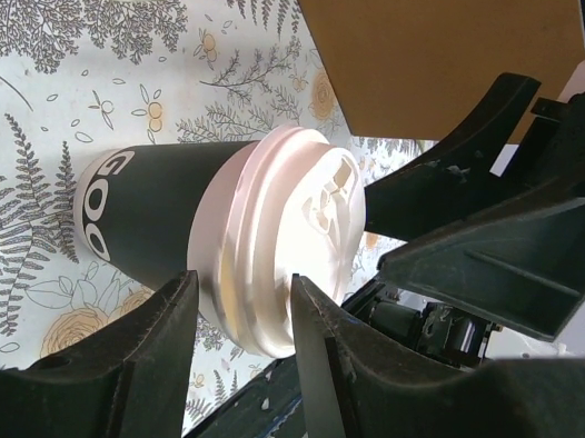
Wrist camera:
> Tell me the sideways distance I'd have to cover to line up with the white lid at 280,215. Tell me briefly.
0.5 inches to the right, more or less.
> how far is the cup at 250,215 in front of gripper along the direction its pointing
Tell me briefly.
About 0.4 inches, forward only.
> How much does the wrist need to advance for the fingertips to be even with the white lid at 280,215? Tell me briefly.
Still 0.4 inches.
